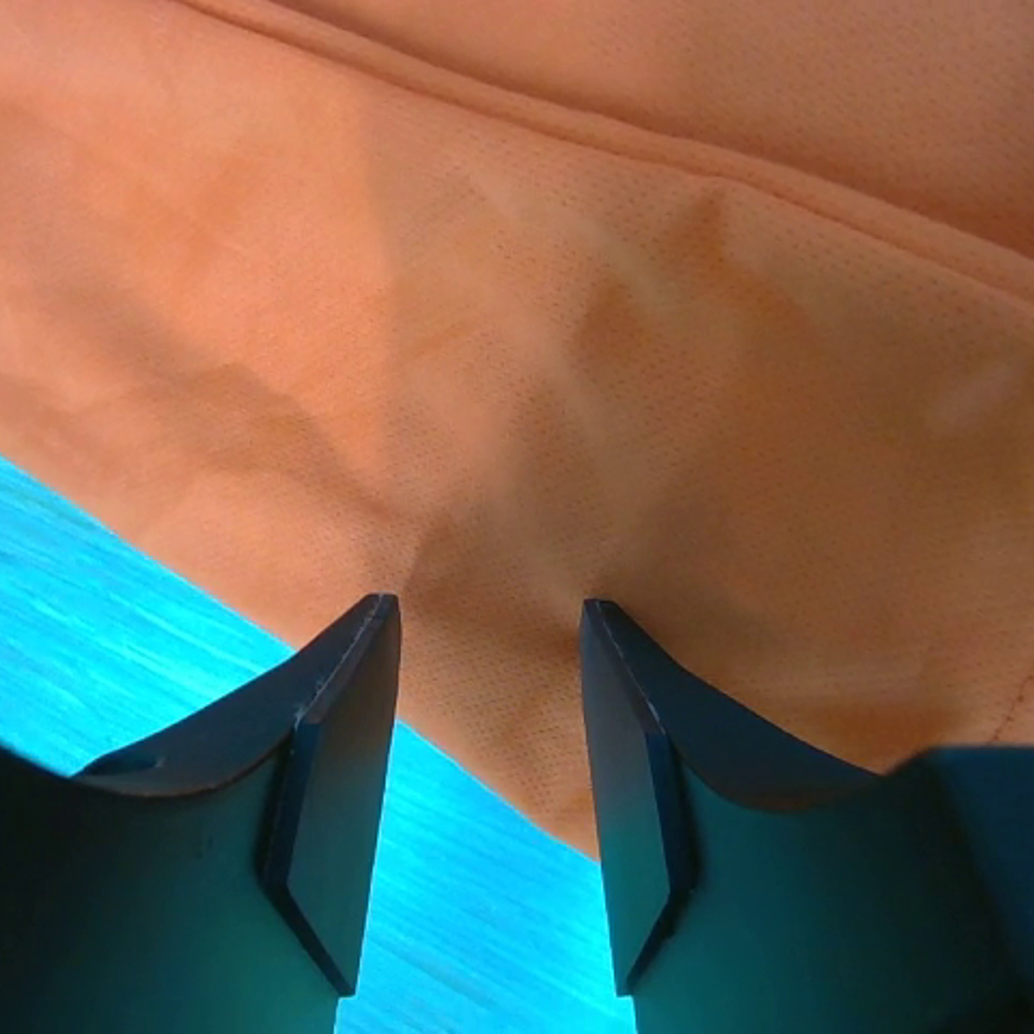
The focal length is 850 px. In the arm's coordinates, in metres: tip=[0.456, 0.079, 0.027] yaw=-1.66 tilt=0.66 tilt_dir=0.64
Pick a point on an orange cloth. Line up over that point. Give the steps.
Orange cloth: at (759, 324)
Spot straight below the gripper: (506, 598)
Offset right in the image ≈ 0.038 m
Offset up in the image ≈ 0.054 m
Image right, in the arm's axes = (cos(yaw), sin(yaw)) = (cos(-1.66), sin(-1.66)) = (-0.089, -0.996)
Image up, in the arm's axes = (-sin(yaw), cos(yaw)) = (0.996, -0.089)
Move = offset right * image right + offset up * image up = 0.038 * (-0.089, -0.996) + 0.054 * (0.996, -0.089) = (0.050, -0.043) m
Target = tip + move = (0.456, 0.079) + (0.050, -0.043) = (0.506, 0.036) m
Length of the move = sqrt(0.050^2 + (-0.043)^2) = 0.066 m
Lined up before the move (within 0.02 m)? 0.066 >= 0.02, so no
